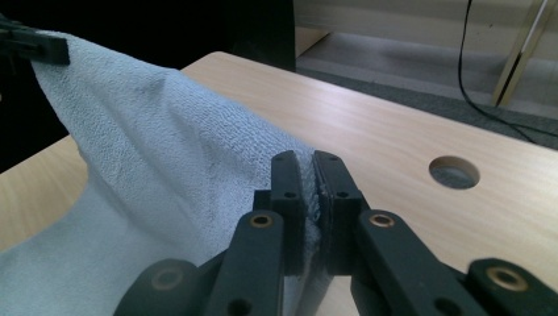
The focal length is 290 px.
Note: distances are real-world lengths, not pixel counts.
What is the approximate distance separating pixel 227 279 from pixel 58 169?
1.687 ft

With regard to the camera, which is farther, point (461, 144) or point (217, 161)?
point (461, 144)

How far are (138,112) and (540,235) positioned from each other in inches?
13.95

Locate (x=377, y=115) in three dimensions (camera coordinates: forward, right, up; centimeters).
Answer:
(39.9, 13.9, 6.1)

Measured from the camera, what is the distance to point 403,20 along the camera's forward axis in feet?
4.207

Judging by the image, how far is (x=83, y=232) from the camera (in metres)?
0.329

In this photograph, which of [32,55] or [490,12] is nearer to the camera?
[32,55]

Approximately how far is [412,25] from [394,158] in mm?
1199

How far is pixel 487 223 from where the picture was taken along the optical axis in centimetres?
26.5

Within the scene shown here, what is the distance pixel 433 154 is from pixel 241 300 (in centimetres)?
34.3

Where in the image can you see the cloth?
(163, 171)

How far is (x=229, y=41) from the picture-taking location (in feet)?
3.632

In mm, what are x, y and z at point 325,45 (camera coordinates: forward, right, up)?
(1911, 321, 760)

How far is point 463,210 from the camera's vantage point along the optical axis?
27.8 centimetres

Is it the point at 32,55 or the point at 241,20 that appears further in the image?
the point at 241,20

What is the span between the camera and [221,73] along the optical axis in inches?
22.31

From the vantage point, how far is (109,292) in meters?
0.269

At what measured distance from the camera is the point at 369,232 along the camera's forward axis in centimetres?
6.5
